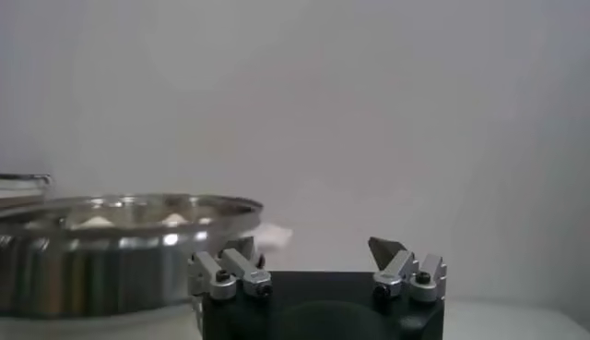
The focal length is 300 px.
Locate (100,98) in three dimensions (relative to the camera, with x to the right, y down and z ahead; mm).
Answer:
(-526, -193, 793)

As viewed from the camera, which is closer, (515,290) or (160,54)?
(515,290)

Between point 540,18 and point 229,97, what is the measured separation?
2.044 ft

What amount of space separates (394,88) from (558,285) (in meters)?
0.476

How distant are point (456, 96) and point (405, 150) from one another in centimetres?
13.7

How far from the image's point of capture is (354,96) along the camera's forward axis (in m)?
0.615

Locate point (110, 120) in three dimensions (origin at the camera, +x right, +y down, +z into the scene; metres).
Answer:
(-0.495, -0.133, 0.788)

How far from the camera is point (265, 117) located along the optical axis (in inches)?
26.22

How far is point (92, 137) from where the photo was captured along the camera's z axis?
80.7 centimetres

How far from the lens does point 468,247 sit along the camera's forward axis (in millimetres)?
592

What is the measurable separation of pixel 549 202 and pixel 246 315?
640mm

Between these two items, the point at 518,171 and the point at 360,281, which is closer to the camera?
the point at 360,281

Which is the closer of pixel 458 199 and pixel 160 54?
pixel 458 199

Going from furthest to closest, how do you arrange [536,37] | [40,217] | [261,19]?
[261,19] > [536,37] > [40,217]

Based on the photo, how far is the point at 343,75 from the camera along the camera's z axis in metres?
0.618

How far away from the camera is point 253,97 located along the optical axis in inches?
26.41

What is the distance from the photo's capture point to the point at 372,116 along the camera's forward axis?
1.992 feet

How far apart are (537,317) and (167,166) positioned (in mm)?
844

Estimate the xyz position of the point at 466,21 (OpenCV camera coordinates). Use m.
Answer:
(0.319, -0.284, 0.570)

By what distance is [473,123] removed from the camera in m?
0.568

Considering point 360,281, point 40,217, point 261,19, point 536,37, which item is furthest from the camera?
point 261,19

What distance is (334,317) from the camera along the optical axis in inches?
5.16

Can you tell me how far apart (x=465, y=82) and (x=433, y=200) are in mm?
234
